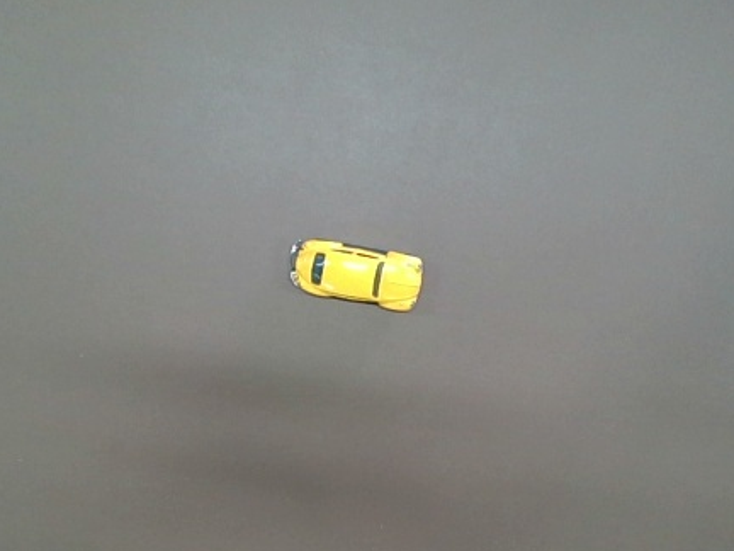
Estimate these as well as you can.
Ignore everything else; how wide is the yellow beetle car at pixel column 328, row 267? Report lengths in millimetres. Reply in plain English. Answer: Close to 45 mm.
Sanity check: how long is the yellow beetle car at pixel column 328, row 267 really? Report lengths in millimetres. Reply in plain English. Answer: Looks like 110 mm.
Could you estimate how far the yellow beetle car at pixel column 328, row 267 is from the camera? Report lengths in millimetres. Reply in plain English. Answer: I'd say 540 mm.
